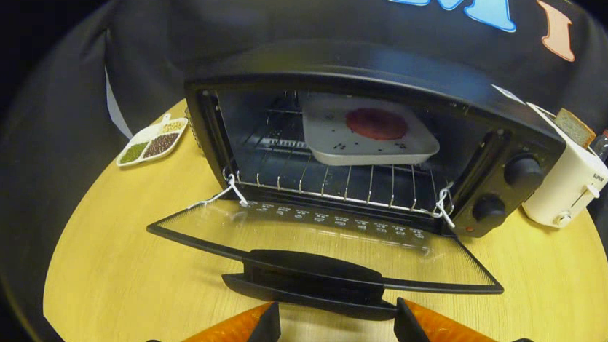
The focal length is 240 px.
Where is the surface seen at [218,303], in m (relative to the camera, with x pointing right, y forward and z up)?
(-0.095, 0.190, -0.147)

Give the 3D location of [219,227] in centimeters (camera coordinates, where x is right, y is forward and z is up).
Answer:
(-10.4, 26.3, -7.3)

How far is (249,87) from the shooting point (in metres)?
0.167

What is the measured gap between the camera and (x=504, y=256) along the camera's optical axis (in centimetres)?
20.6

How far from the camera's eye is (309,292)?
12.8cm

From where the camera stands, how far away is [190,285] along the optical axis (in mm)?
205

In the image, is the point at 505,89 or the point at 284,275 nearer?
the point at 284,275

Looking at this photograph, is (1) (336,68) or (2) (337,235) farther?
(2) (337,235)

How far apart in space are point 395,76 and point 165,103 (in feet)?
2.457

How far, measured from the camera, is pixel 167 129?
0.409 meters

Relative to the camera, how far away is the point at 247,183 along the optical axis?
0.271 m

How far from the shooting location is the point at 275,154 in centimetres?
32.2

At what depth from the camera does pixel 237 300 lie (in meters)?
0.193

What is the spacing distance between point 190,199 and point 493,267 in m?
0.419

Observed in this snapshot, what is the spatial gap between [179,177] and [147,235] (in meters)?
0.115

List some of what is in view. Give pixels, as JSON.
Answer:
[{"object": "round light wooden table", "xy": [109, 286]}, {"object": "glass oven door", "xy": [320, 237]}, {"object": "white toaster", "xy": [567, 179]}, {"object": "black toaster oven", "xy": [372, 140]}, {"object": "wire rack", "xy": [335, 184]}]

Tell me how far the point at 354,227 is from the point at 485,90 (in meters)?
0.226

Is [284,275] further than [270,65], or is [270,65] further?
[270,65]
